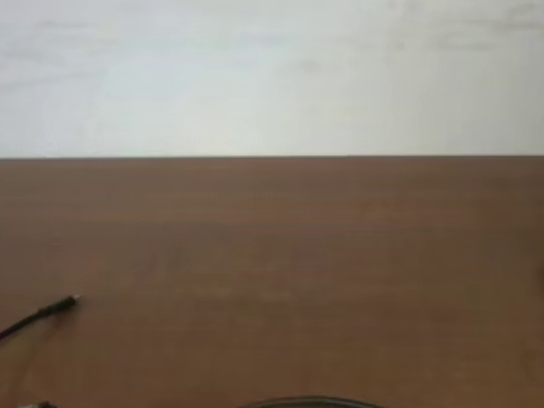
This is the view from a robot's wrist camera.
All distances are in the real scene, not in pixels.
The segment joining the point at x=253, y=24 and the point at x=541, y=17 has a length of 27.5 centimeters.
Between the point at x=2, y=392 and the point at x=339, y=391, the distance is 19.9 centimeters.
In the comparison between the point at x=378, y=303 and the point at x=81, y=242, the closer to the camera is the point at x=378, y=303.
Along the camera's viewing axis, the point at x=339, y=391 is 32.6 centimeters out.
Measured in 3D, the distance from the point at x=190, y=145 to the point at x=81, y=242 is 18.6 centimeters.
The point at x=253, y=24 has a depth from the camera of 58.1 centimeters.
